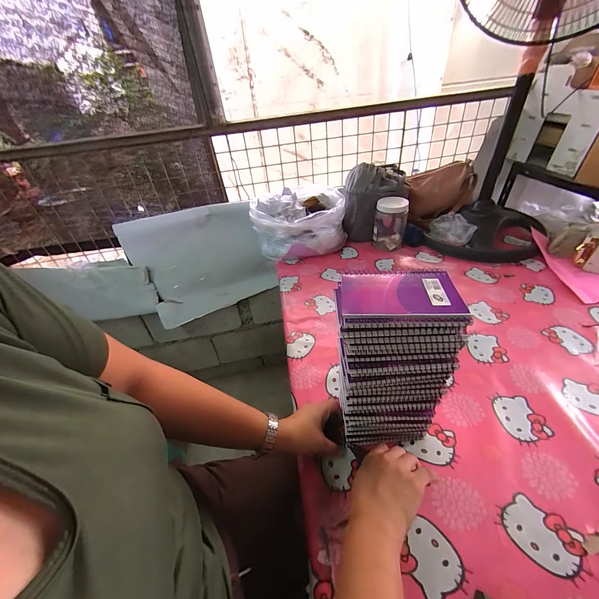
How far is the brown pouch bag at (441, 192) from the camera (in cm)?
97.6
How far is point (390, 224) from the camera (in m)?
0.896
